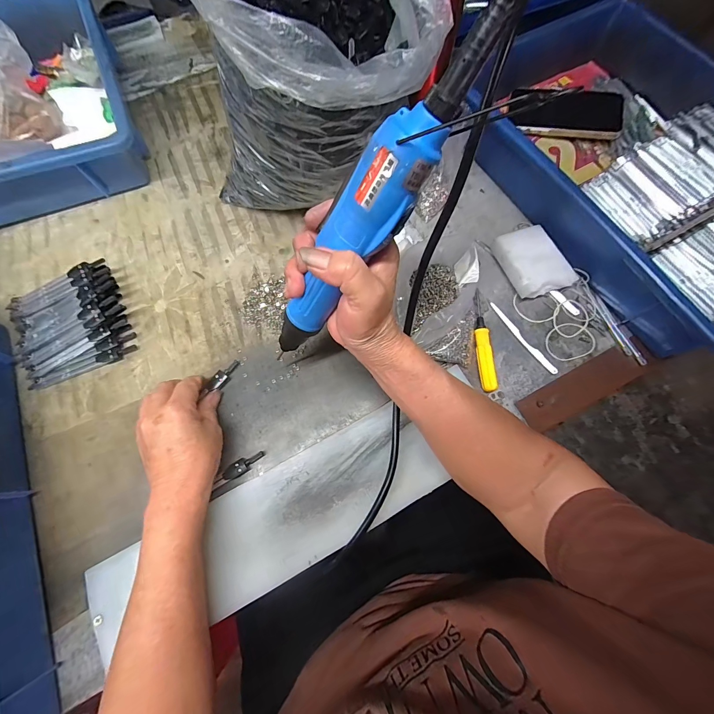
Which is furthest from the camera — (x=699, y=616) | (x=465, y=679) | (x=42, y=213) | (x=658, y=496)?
(x=658, y=496)

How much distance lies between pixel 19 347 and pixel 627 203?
68.9 centimetres

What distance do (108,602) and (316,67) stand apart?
18.42 inches

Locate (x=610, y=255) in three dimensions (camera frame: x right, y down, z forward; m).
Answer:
(0.261, -0.105, 0.337)

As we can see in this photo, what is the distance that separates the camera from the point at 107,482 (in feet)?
1.08

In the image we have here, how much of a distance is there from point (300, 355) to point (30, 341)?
0.945 feet

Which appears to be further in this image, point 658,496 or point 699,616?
point 658,496

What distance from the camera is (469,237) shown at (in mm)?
412

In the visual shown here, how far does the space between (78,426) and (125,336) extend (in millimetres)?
104

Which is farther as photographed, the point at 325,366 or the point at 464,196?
the point at 464,196

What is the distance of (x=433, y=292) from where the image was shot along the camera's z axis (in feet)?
1.24

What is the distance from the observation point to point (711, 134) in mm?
368

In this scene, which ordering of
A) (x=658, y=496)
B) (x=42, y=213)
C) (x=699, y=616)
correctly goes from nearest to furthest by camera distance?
(x=699, y=616) < (x=42, y=213) < (x=658, y=496)

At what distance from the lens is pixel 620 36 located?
496 millimetres

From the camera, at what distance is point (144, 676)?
20.9cm

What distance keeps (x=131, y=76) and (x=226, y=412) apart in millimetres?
526

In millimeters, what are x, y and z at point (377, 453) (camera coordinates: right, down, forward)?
(20, 96, 325)

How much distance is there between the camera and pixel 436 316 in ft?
1.12

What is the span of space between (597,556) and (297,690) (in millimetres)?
309

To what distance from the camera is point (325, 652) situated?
12.89 inches

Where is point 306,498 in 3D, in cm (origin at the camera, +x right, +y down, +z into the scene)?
(-4.9, 13.5, 31.2)

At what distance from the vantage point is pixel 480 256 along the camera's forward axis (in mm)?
401

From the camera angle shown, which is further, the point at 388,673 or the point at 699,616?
the point at 388,673
